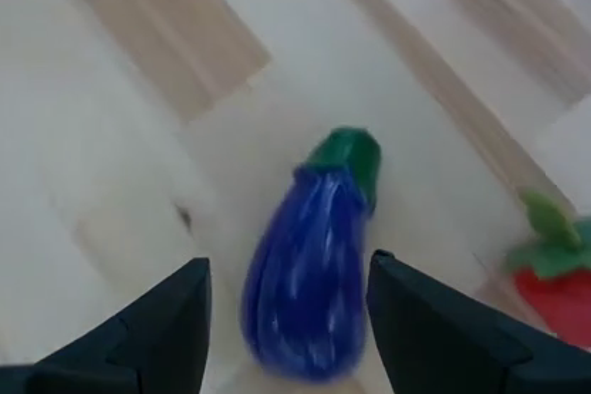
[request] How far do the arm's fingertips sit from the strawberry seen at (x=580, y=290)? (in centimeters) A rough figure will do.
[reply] approximately 8 cm
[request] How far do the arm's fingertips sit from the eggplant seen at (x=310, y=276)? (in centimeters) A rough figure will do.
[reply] approximately 1 cm
